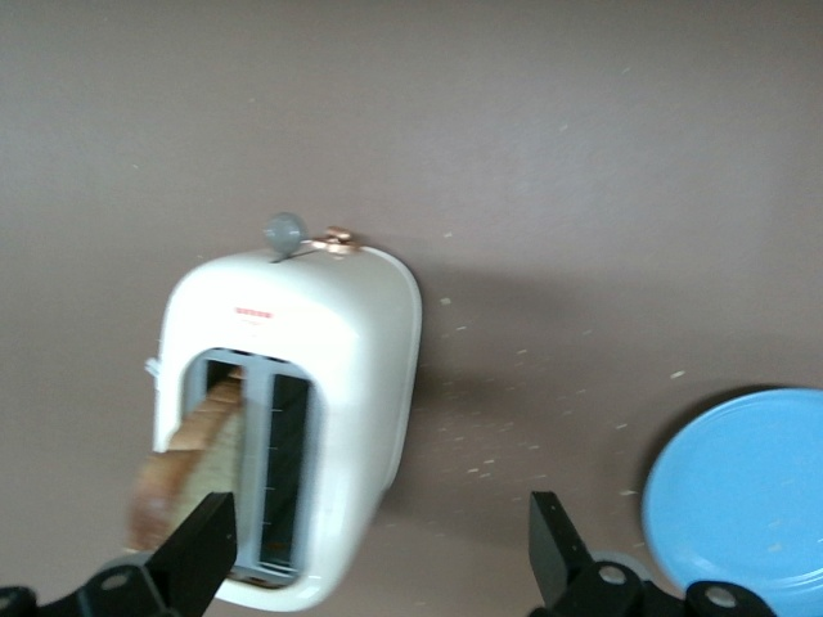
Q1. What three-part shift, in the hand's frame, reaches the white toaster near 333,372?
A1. From the current fingertip position, the white toaster near 333,372 is reached by moving 3.5 cm to the left, 2.1 cm up and 10.9 cm forward.

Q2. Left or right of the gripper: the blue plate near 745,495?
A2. Relative to my fingers, the blue plate near 745,495 is on my right.

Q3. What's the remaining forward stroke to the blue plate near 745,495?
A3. The fingertips would draw even with the blue plate near 745,495 after a forward move of 22.9 cm.

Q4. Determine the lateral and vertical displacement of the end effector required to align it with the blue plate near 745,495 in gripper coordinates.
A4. Aligning the claw with the blue plate near 745,495 in the gripper frame takes 27.7 cm to the right and 10.6 cm down.

